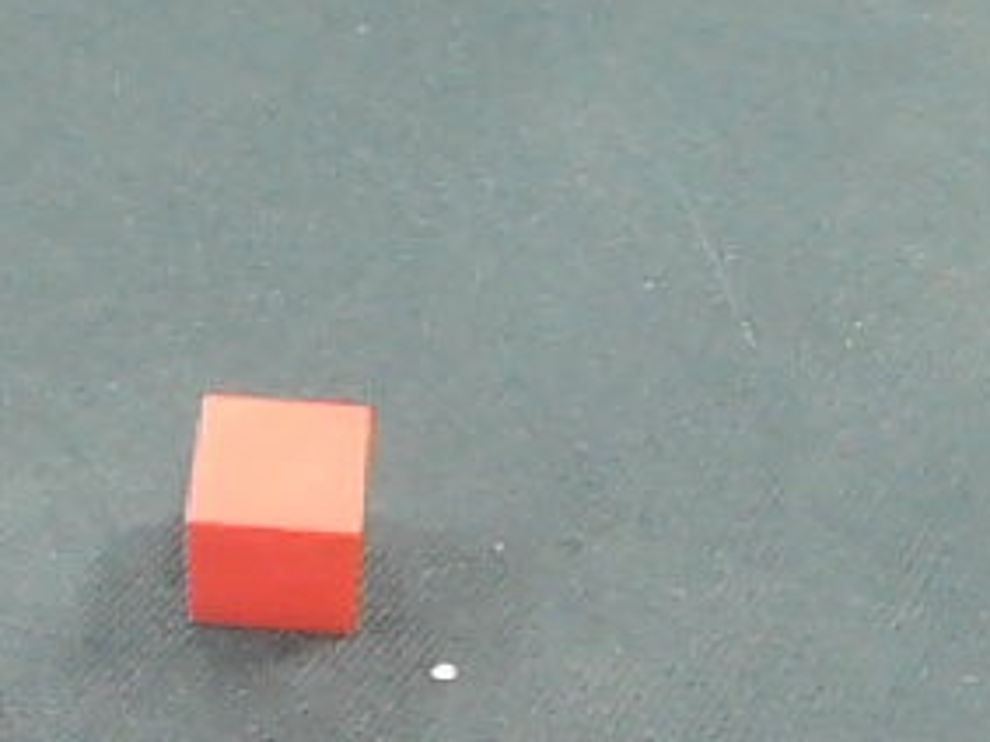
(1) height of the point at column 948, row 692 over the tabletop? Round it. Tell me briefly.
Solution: It's 0 inches up.
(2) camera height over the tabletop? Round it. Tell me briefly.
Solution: The camera is at 11 inches.
